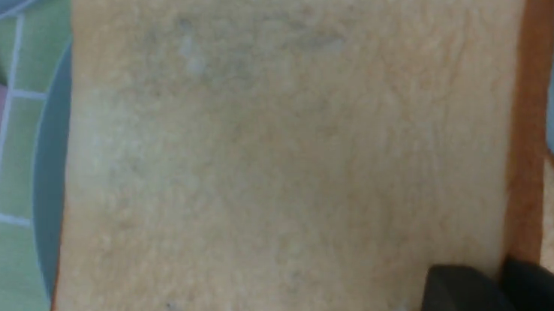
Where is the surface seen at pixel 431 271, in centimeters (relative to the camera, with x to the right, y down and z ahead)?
(2.6, 1.9, 11.6)

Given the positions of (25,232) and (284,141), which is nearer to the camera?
(284,141)

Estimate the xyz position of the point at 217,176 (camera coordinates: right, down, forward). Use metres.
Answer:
(-0.011, 0.004, 0.127)

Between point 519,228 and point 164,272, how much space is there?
6.3 cm

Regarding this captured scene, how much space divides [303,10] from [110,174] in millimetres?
50

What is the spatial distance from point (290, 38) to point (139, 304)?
5.9 cm

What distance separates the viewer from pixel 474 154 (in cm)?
11.1

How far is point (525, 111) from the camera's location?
112 millimetres

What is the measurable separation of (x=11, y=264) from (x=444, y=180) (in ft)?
0.665

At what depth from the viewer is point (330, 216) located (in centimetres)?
12.0

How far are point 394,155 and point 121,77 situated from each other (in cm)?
5.7

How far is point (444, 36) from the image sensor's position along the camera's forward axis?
0.114 m

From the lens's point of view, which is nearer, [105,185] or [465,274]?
[465,274]

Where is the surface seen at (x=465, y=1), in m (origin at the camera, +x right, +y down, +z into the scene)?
(0.030, -0.025, 0.113)

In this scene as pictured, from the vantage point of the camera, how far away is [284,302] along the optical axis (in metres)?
0.121

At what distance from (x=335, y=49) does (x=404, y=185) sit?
1.06 inches

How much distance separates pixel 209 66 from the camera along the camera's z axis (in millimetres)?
129

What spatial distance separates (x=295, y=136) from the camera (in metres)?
0.123

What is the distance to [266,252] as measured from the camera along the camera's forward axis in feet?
0.404

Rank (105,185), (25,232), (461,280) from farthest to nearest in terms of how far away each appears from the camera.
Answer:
(25,232)
(105,185)
(461,280)

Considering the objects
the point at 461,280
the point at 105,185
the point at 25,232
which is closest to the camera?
the point at 461,280

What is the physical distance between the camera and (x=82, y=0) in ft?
0.456

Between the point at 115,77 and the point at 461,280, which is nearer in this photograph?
the point at 461,280
